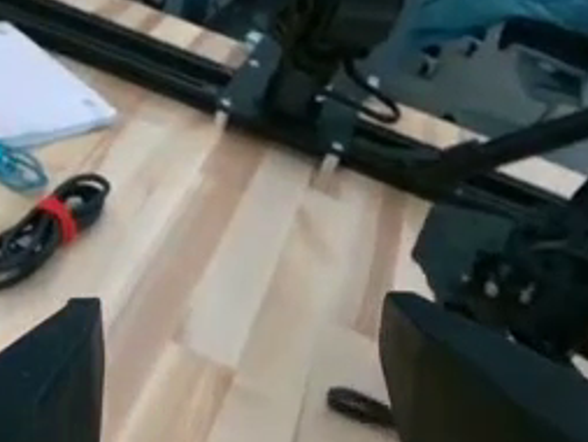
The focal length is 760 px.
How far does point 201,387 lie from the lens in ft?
1.46

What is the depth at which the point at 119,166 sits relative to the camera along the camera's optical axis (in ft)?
1.94

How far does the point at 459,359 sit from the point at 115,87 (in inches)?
25.74

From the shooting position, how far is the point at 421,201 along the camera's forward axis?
72.1cm

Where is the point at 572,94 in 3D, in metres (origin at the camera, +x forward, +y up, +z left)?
(2.577, 0.411, -0.878)

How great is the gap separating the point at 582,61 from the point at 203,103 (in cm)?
206.9

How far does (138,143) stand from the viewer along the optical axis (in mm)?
631

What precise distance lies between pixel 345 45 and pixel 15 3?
1.133ft

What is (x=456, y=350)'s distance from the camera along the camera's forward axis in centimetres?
8.9

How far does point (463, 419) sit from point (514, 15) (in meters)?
2.54

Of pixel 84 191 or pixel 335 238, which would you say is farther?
pixel 335 238

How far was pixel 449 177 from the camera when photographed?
717mm

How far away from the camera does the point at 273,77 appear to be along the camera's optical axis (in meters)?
0.71

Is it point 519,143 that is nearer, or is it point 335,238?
point 335,238

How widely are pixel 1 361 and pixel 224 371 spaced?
391 millimetres

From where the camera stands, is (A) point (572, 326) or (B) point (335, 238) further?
(B) point (335, 238)

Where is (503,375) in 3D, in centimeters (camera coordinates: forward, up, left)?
(8.3, -1.6, -2.1)

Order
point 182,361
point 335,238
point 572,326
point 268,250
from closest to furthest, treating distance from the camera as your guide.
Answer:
1. point 572,326
2. point 182,361
3. point 268,250
4. point 335,238

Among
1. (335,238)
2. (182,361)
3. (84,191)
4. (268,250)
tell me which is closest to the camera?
(182,361)

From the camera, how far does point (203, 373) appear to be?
17.84 inches

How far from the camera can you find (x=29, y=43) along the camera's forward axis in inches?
26.84

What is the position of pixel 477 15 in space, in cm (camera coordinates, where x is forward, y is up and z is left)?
(245.3, 64.6, -55.9)

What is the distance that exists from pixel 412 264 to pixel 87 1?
1.558 feet
